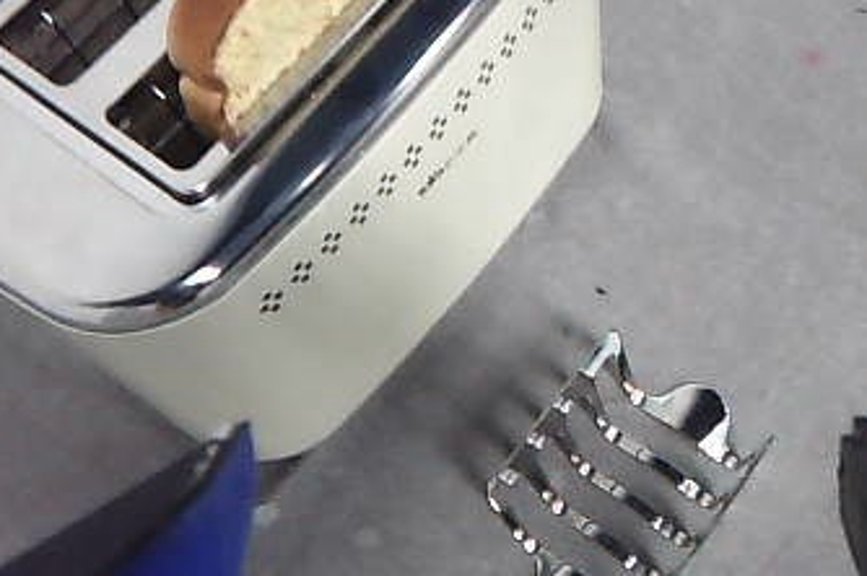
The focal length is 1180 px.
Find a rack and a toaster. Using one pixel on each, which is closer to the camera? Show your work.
Rack: pixel (621, 483), depth ≈ 48.7 cm
Toaster: pixel (401, 185), depth ≈ 39.9 cm
Comparison: 39.9 < 48.7
Answer: toaster
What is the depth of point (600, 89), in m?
0.544
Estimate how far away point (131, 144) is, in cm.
36.6
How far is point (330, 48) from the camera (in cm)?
37.2
